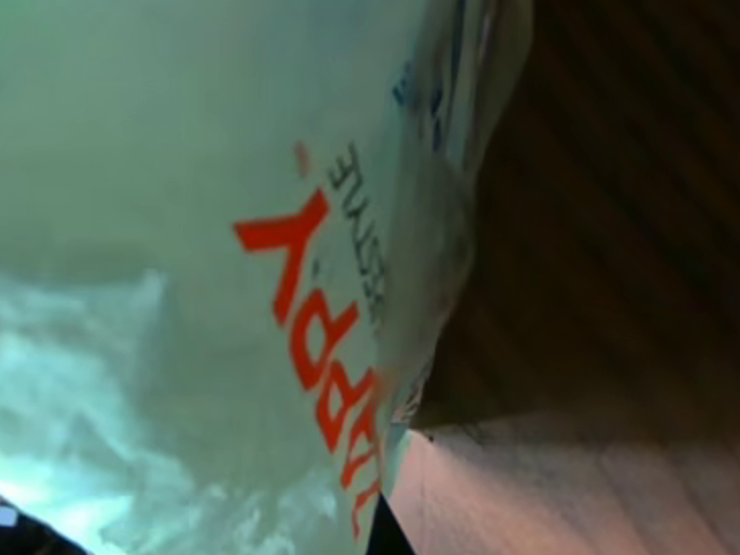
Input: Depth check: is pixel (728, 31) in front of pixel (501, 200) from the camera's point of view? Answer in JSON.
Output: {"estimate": true}
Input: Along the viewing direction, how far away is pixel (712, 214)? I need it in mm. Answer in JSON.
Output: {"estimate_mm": 80}
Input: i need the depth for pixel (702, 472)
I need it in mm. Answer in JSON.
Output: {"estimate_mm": 94}
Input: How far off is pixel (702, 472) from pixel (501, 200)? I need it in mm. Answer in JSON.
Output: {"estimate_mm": 45}
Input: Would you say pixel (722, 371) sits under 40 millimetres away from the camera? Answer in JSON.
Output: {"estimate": false}
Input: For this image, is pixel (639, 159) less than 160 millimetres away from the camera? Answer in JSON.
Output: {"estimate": true}
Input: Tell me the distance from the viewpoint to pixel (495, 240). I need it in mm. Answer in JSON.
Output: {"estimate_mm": 101}
